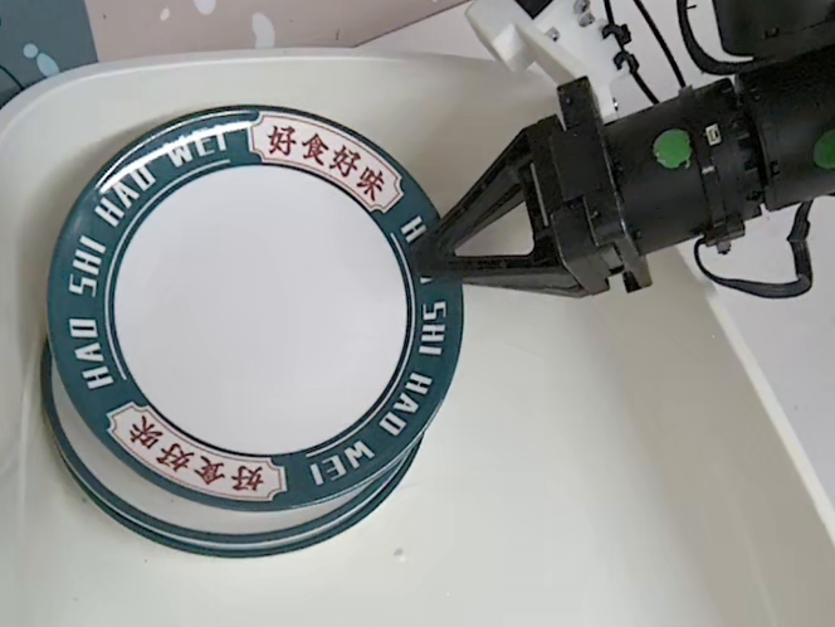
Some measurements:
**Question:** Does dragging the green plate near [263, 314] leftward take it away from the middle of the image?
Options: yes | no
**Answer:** yes

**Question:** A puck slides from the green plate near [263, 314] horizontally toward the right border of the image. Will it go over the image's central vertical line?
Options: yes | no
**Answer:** yes

